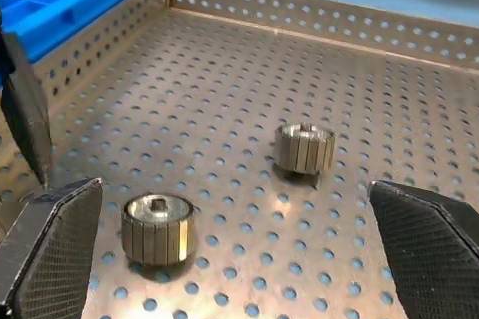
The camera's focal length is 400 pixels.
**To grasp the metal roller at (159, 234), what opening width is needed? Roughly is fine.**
36 millimetres

